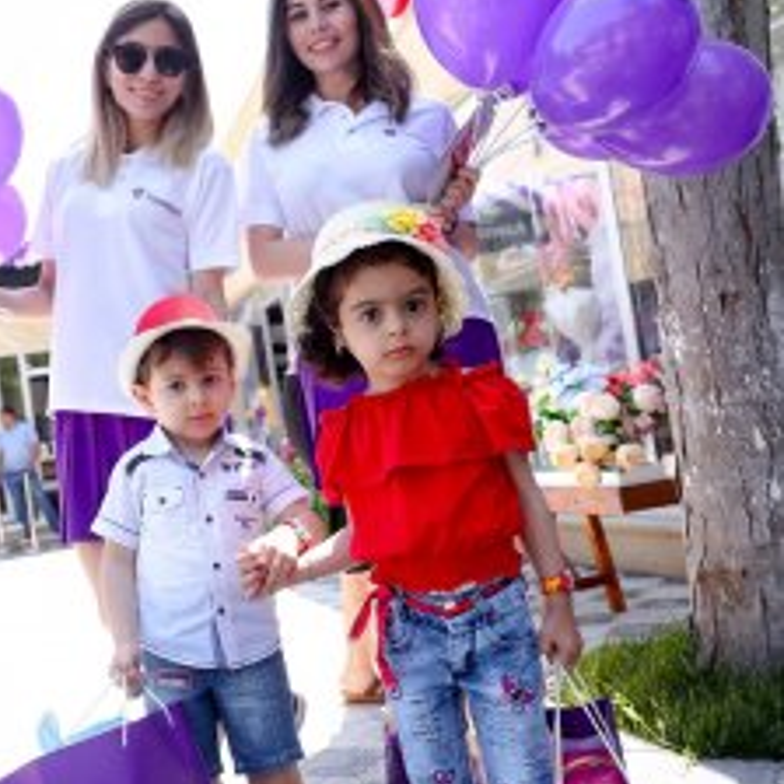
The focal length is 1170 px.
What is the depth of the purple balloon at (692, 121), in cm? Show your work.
Opposite edges: (635, 169), (754, 54)
True span ≈ 31.9 cm
Span in pixels = √((754 − 635)² + (169 − 54)²) = 165 px
Distance from the camera = focal length × true span / span in pixels = 1170 × 31.9 / 165 = 226.2 cm
